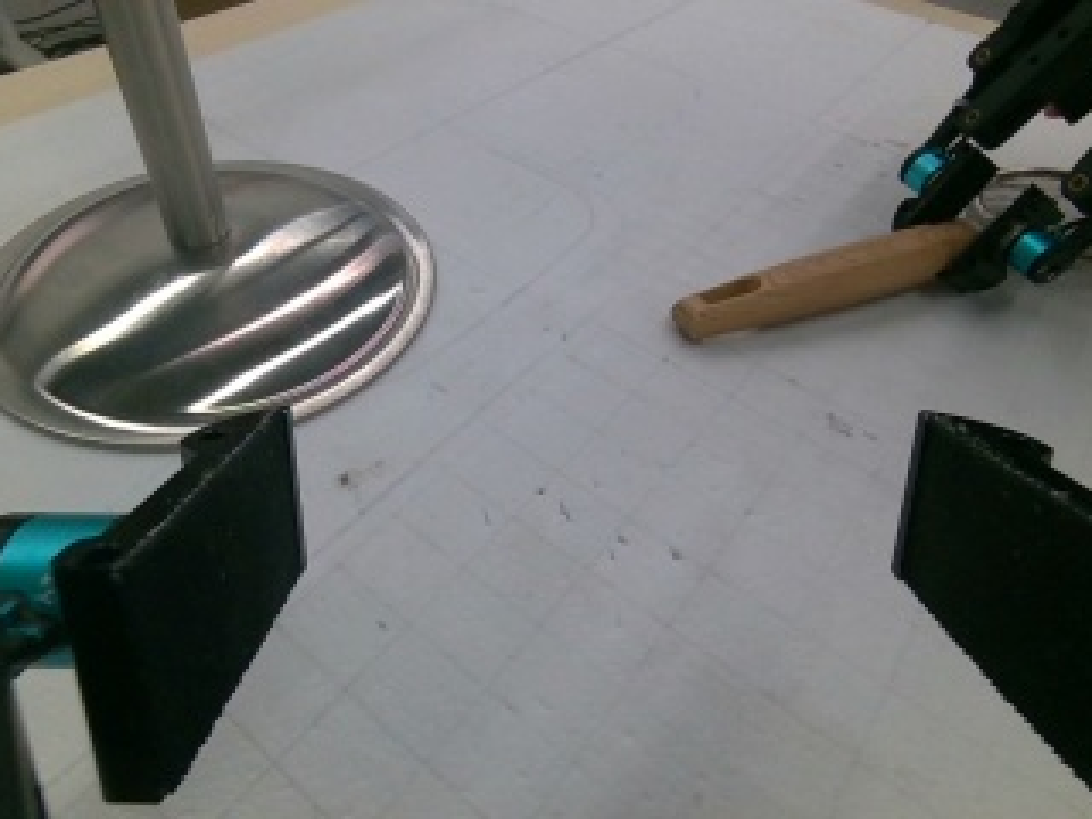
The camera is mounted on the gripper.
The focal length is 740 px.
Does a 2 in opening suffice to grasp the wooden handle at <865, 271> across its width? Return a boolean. true
